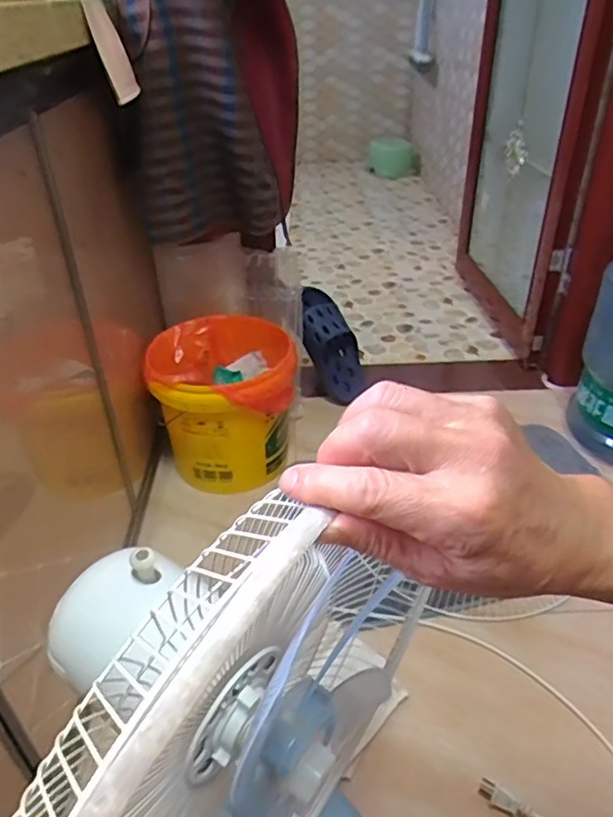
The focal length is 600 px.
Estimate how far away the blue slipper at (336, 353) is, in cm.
133.6
